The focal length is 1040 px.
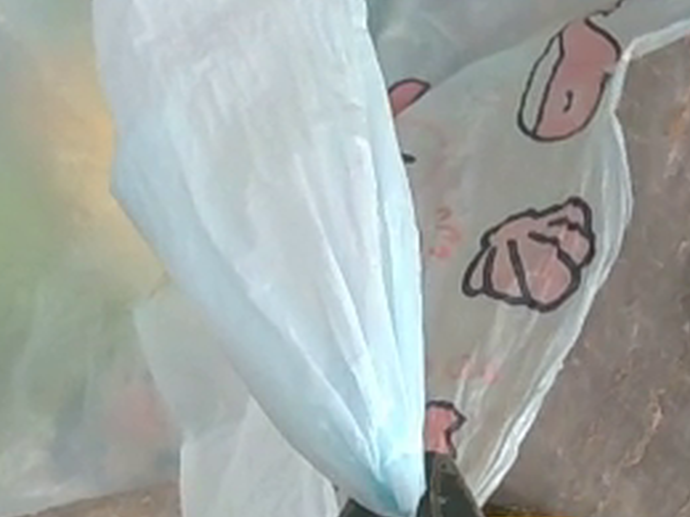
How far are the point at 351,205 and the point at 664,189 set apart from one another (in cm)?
43.0

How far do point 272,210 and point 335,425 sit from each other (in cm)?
3.2

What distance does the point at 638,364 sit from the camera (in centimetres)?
49.5

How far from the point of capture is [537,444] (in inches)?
17.80

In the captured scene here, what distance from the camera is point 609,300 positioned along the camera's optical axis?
494 mm

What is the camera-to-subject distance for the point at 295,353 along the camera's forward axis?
0.129 meters

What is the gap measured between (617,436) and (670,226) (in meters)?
0.121

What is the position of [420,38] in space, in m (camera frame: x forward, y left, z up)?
(0.412, -0.030, 0.085)

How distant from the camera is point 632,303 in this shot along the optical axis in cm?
50.4

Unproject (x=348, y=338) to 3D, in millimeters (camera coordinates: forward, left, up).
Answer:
(129, -1, -10)

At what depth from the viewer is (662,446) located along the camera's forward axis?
49.1cm

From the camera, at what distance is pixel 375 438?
123 millimetres

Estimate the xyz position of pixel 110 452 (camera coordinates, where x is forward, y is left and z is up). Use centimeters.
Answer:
(34.0, 7.6, -6.3)

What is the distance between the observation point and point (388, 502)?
0.121 m

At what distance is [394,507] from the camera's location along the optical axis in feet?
0.394
